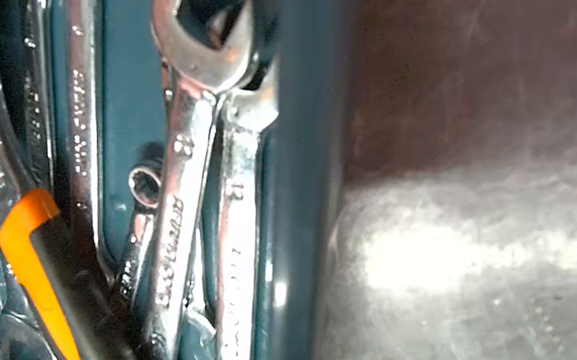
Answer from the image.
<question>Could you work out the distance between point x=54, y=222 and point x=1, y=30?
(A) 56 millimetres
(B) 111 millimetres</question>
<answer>A</answer>
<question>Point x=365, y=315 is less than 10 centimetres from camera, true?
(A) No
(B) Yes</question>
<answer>A</answer>
